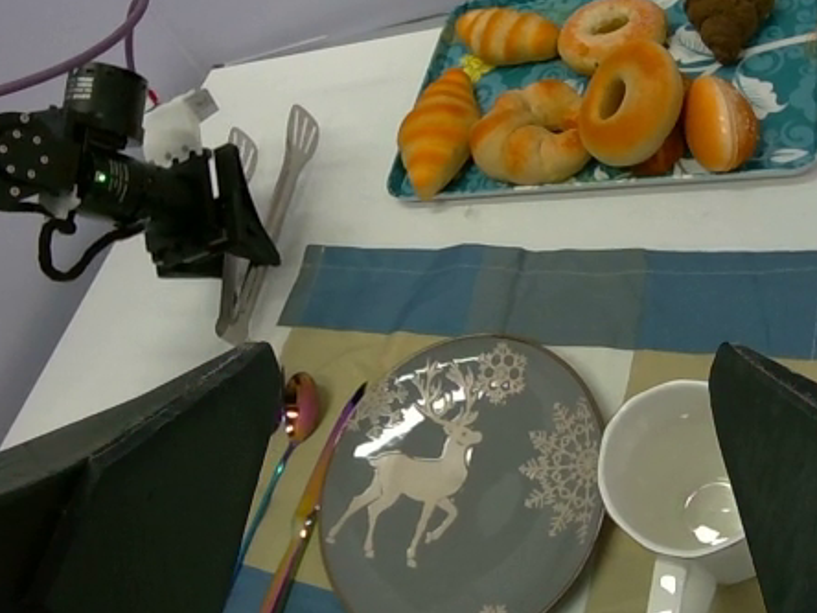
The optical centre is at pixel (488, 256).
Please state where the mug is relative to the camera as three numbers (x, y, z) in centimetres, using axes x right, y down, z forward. 9.3, 11.9, 37.8
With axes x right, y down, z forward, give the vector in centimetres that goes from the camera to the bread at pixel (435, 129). -4.7, -11.1, 63.6
